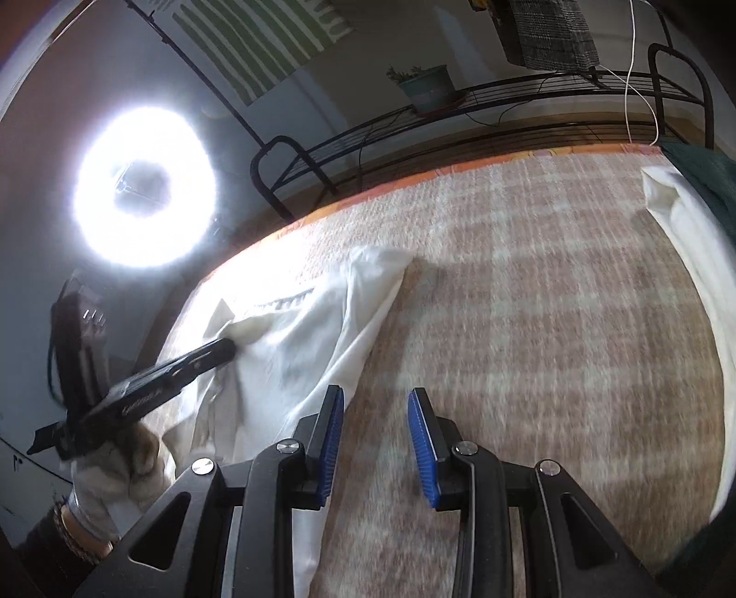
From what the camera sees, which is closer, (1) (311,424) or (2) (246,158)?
(1) (311,424)

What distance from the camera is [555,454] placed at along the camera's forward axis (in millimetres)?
79

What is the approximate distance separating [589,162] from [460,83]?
99.0cm

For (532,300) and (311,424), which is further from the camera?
(532,300)

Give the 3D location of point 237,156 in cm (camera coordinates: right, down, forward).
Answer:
(-70.6, -86.8, 122.6)

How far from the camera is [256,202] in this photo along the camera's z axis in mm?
1497

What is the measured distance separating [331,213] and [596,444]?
0.29 meters

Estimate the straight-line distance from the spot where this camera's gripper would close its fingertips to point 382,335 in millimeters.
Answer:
39

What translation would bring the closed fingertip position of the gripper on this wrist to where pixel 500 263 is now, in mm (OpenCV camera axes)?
(68, -66, 9)

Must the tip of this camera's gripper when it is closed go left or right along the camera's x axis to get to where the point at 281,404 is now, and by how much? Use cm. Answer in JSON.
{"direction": "left", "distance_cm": 5.5}

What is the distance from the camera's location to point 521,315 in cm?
11.7

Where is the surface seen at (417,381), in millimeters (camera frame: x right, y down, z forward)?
(22, 29, 129)

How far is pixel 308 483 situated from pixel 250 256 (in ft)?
1.14

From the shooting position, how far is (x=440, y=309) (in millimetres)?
144

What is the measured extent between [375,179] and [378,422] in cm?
100.3

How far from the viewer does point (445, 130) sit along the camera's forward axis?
2.895ft

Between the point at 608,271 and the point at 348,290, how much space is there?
14.4cm

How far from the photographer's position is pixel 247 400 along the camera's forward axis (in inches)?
7.10

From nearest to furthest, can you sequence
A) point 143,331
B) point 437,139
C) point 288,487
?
point 288,487 → point 437,139 → point 143,331

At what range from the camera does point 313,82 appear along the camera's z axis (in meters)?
0.85

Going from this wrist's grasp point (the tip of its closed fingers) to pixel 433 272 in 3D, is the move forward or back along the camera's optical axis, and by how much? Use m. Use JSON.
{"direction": "forward", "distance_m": 0.032}

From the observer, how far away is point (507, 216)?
153mm

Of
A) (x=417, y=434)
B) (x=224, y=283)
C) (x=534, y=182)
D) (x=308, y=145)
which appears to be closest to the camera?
(x=417, y=434)

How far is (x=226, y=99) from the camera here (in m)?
0.65

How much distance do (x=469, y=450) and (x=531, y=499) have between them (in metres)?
0.03

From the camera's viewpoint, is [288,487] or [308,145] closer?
[288,487]

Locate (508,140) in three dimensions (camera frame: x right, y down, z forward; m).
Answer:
(0.445, -0.571, 0.702)
